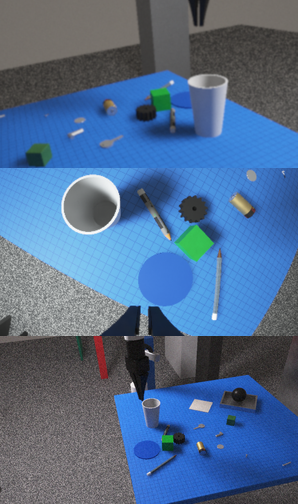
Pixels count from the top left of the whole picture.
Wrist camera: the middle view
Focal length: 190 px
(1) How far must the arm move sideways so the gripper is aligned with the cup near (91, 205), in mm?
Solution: left by 91 millimeters
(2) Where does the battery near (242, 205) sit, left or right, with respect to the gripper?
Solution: right
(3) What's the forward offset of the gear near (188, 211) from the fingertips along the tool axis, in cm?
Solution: about 17.6 centimeters
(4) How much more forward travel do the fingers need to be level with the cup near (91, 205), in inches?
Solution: about 6.7 inches
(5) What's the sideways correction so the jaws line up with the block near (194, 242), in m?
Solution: right by 0.078 meters
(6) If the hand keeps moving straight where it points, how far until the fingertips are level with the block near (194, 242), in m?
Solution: about 0.156 meters
